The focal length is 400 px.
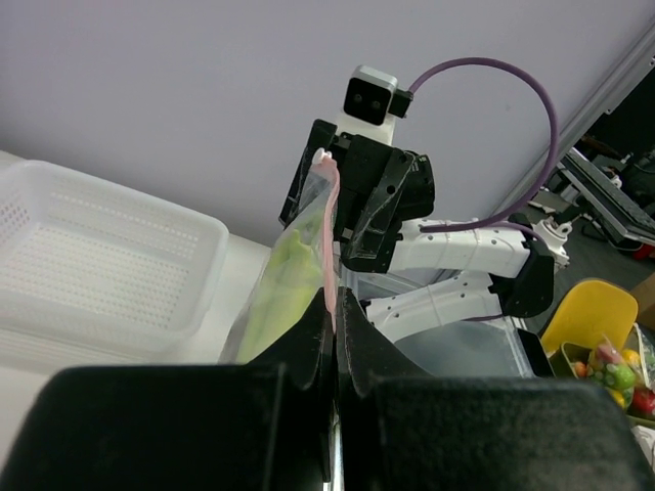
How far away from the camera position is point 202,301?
0.586m

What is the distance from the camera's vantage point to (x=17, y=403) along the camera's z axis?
1.606ft

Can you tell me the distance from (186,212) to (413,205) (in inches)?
17.13

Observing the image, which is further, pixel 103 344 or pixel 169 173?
pixel 169 173

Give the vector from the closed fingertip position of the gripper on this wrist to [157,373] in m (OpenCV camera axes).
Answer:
(-0.016, -0.008, -0.115)

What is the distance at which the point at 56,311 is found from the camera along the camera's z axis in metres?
0.491

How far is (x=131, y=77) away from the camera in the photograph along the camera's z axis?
719mm

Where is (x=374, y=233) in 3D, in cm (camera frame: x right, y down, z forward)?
(3.7, -1.1, 35.9)

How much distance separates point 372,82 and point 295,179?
0.358 ft

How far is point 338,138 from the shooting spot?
366 millimetres

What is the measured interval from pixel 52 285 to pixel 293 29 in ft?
1.851

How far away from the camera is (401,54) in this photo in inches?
26.75

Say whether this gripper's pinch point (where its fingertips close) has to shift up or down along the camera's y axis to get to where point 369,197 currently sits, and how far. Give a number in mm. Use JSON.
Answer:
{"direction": "up", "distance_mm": 61}

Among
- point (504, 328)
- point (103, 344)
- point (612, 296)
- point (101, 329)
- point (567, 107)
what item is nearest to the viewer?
point (101, 329)

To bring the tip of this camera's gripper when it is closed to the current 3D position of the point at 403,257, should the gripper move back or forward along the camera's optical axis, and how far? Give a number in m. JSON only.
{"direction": "forward", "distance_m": 0.353}

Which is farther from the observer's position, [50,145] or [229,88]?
[50,145]

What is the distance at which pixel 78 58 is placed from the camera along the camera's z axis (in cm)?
70.4

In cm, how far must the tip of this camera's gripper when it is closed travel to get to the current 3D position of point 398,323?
47.1

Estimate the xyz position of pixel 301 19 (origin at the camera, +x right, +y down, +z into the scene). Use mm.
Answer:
(-52, -372, 653)

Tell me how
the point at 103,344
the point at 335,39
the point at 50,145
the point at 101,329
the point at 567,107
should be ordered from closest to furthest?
the point at 101,329 < the point at 103,344 < the point at 335,39 < the point at 567,107 < the point at 50,145

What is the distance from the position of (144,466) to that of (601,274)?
4.152 metres

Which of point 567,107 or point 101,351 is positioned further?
point 567,107

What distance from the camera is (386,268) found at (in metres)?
0.506

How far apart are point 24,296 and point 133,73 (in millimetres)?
440

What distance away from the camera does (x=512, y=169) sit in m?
0.803

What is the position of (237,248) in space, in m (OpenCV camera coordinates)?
(-0.201, 0.004, 0.848)

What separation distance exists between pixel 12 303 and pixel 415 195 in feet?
1.647
